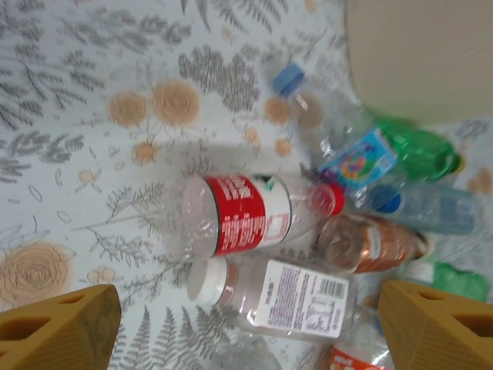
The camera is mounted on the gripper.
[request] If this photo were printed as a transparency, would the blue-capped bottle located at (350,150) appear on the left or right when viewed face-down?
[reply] left
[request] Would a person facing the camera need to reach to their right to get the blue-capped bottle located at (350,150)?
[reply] no
